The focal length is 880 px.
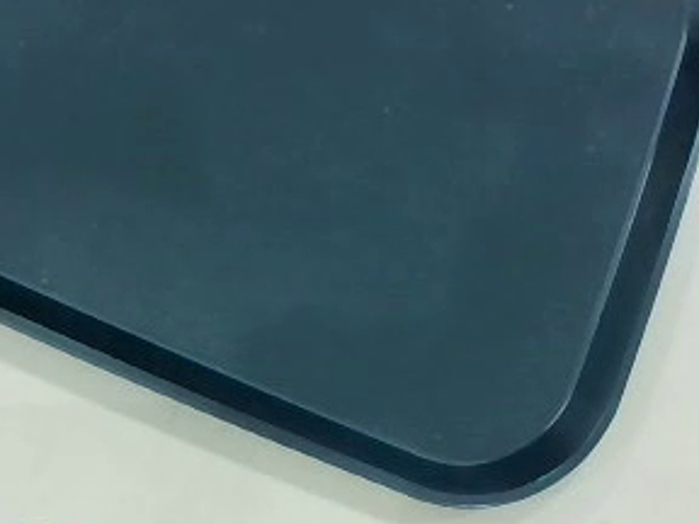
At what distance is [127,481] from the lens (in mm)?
290

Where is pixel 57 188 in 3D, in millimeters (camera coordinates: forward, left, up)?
(294, 102, 26)

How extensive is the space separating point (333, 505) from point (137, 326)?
9.4 centimetres

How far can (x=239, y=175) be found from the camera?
30.6cm

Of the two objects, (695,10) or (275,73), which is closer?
(275,73)

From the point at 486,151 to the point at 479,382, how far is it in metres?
0.086

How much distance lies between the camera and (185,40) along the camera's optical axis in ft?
1.014

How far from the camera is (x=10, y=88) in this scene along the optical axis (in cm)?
29.4

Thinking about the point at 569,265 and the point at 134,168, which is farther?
the point at 569,265

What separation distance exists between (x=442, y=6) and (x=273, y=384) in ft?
0.518

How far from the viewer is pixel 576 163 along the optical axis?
33.3 cm

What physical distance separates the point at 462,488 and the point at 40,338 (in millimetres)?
154

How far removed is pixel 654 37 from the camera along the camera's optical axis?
1.142ft

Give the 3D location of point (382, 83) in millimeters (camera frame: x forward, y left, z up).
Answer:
(321, -12, 66)

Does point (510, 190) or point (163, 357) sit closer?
point (163, 357)

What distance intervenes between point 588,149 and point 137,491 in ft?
0.699

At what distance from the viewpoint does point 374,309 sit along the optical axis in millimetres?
310

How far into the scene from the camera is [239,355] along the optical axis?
29.8cm

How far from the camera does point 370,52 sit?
12.67 inches

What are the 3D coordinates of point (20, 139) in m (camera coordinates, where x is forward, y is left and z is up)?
(0.293, 0.116, 0.044)

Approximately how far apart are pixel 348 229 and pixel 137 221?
0.244 ft

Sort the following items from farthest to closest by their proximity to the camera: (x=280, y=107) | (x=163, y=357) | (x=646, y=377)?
(x=646, y=377)
(x=280, y=107)
(x=163, y=357)

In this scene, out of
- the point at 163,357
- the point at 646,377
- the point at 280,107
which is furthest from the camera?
the point at 646,377
